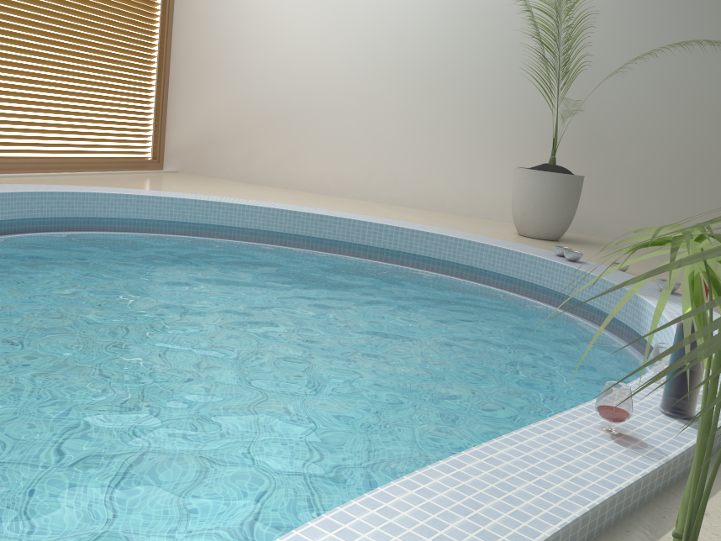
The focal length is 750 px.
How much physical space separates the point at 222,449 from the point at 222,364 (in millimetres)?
861

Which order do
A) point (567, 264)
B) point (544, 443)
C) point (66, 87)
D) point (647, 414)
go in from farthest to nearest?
point (66, 87) → point (567, 264) → point (647, 414) → point (544, 443)

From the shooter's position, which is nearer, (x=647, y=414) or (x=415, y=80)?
(x=647, y=414)

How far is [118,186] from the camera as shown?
23.8ft

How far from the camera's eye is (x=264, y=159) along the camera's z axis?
908 cm

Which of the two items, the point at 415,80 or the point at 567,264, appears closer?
the point at 567,264

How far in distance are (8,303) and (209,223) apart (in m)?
2.68

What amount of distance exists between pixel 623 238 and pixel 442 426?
5.66m

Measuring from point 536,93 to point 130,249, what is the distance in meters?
4.66

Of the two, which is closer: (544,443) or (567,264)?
(544,443)

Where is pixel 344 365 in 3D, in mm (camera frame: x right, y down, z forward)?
(-77, 443, 3485)

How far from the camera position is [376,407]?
3.00 m

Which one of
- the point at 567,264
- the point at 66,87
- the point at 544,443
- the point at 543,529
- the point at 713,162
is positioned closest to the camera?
the point at 543,529

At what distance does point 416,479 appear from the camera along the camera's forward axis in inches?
65.7

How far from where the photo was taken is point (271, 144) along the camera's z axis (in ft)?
29.6

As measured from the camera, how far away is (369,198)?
8725mm

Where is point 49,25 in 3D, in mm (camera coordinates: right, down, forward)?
(-3154, -2481, 7609)

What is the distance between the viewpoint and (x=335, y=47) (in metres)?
8.60

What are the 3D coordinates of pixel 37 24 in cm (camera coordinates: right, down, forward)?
(-322, -245, 750)

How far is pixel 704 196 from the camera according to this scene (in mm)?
7575

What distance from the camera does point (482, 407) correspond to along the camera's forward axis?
3.14 meters

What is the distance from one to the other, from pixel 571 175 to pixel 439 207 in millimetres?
1932

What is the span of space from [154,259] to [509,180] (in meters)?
4.33
